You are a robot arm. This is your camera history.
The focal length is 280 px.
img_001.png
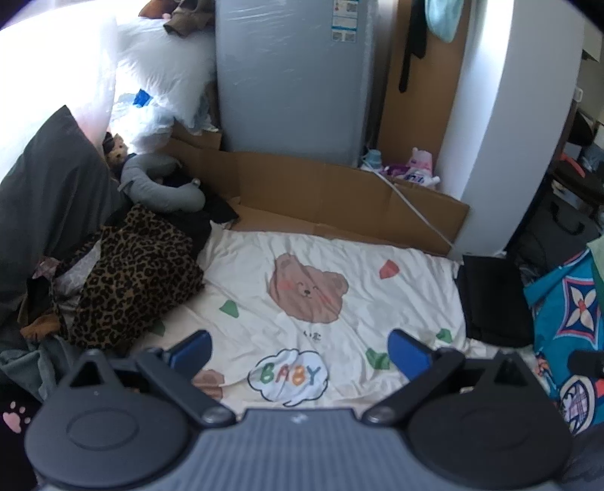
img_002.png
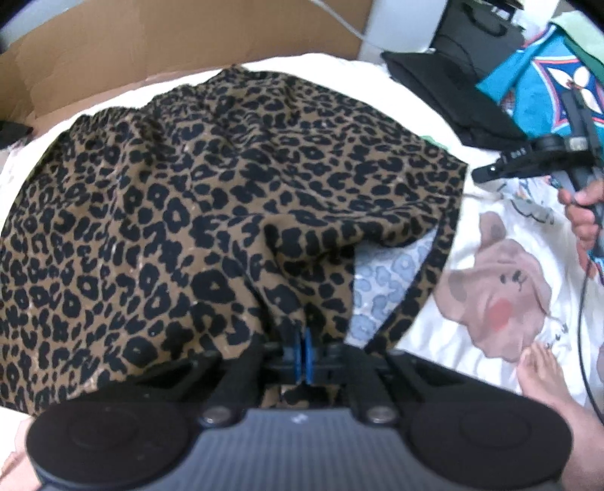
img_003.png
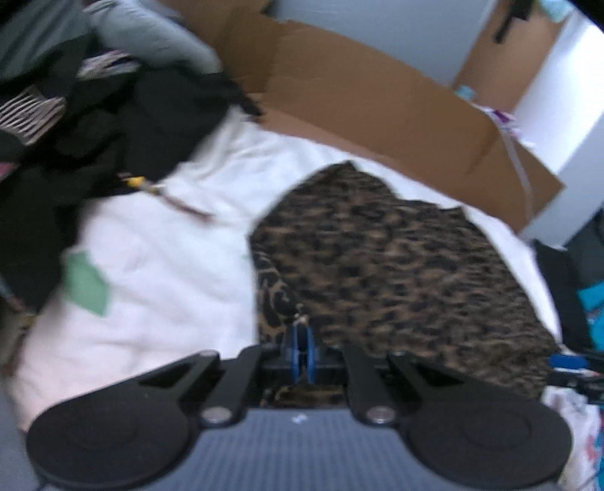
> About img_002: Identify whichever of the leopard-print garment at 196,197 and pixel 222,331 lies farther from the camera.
leopard-print garment at 196,197
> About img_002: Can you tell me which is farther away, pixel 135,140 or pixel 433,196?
pixel 433,196
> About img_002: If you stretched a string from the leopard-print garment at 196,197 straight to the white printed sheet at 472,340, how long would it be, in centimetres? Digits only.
27
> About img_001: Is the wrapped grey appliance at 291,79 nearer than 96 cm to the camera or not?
yes
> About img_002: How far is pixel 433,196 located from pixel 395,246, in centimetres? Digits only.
9
